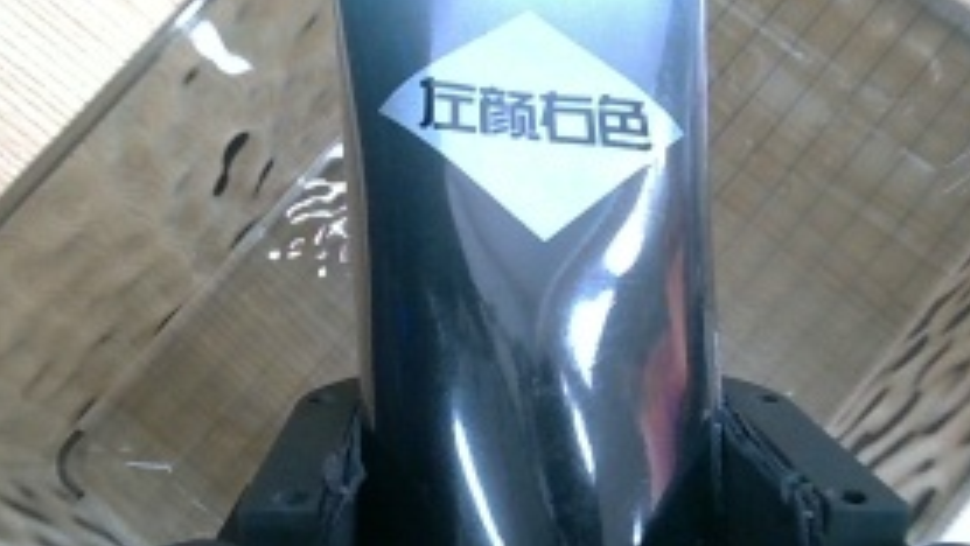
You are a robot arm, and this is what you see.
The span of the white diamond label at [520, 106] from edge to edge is 21 millimetres.
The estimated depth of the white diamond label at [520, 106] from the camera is 75 millimetres.
